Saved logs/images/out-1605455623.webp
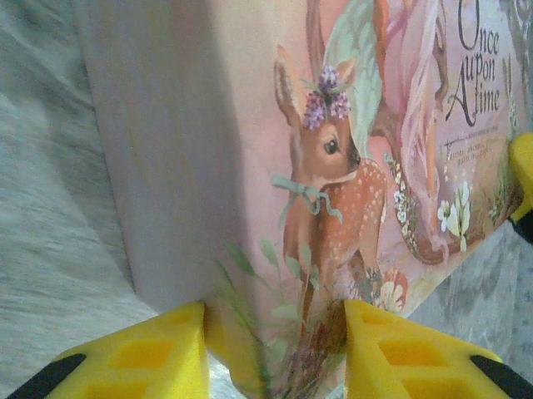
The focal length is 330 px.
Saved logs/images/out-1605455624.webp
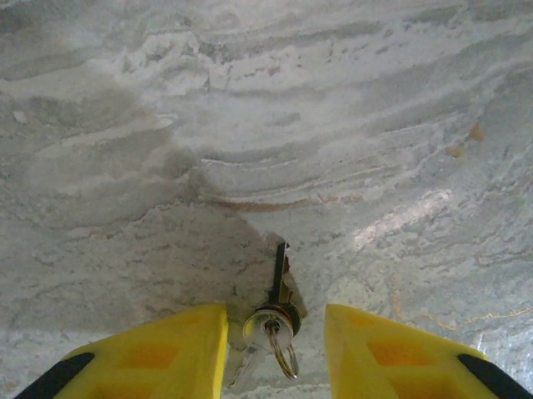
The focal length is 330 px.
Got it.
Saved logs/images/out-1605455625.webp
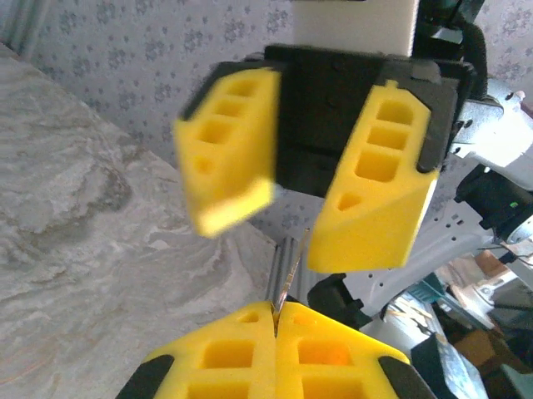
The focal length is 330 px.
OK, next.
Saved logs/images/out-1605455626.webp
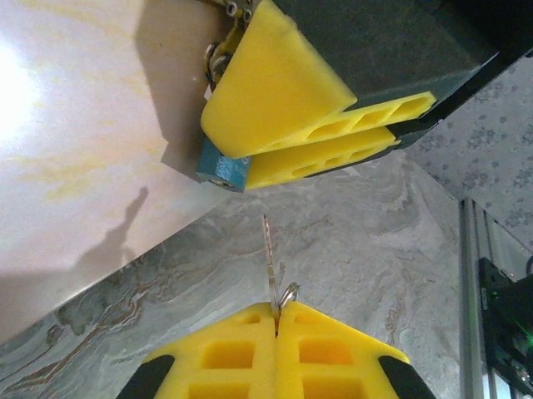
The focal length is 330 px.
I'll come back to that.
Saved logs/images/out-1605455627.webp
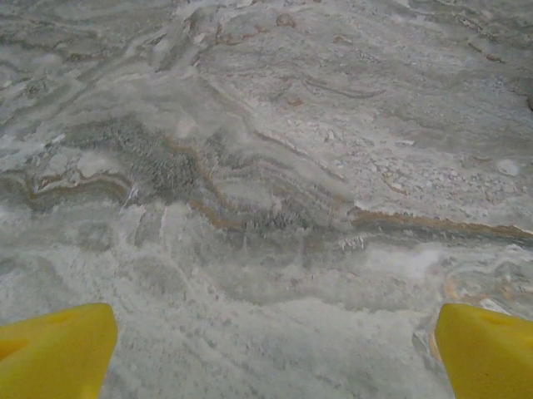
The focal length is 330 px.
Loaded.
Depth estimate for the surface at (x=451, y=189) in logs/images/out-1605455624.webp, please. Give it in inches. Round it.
~4 inches.
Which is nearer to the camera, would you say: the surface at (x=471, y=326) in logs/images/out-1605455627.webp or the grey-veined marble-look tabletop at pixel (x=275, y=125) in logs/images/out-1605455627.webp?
The surface at (x=471, y=326) in logs/images/out-1605455627.webp.
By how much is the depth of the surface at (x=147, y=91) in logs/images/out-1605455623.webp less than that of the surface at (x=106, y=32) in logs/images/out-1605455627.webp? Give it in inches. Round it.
5 inches.
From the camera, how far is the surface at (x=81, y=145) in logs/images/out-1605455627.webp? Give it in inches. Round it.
~7 inches.
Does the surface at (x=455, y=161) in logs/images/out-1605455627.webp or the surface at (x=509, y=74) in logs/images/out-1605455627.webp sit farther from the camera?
The surface at (x=509, y=74) in logs/images/out-1605455627.webp.
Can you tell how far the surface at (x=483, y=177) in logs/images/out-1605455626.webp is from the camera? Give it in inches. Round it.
~25 inches.
